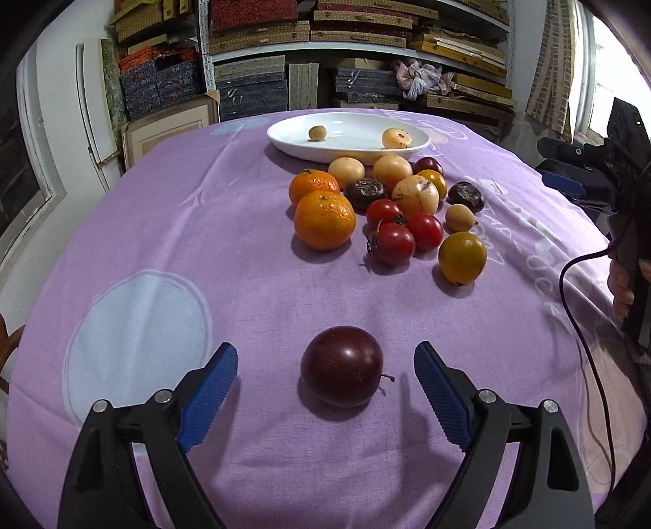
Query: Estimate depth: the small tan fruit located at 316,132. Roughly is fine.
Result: The depth is 0.35 metres.
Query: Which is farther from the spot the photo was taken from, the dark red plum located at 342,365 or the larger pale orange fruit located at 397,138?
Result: I'd go with the larger pale orange fruit.
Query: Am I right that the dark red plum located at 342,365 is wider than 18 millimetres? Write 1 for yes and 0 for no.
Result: 1
